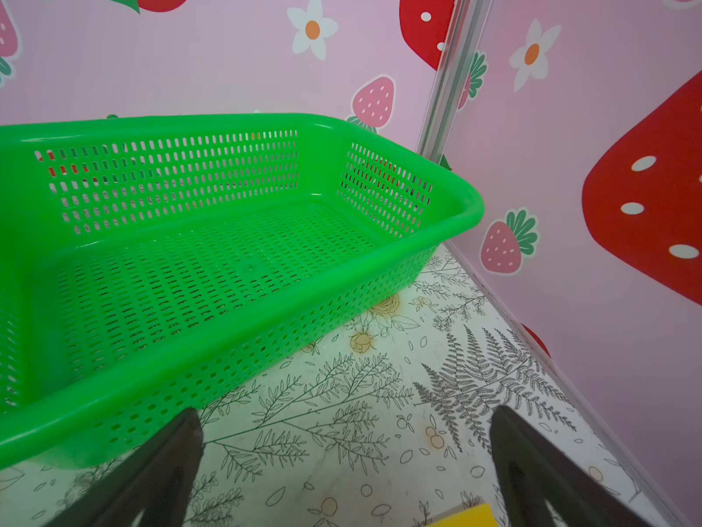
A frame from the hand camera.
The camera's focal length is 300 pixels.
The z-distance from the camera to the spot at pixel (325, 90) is 41.4 centimeters.
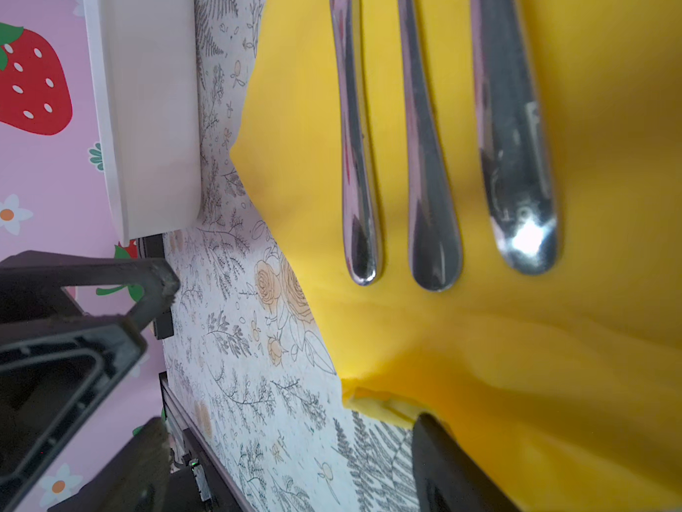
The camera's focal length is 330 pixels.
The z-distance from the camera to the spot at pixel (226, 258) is 24.9 centimeters.
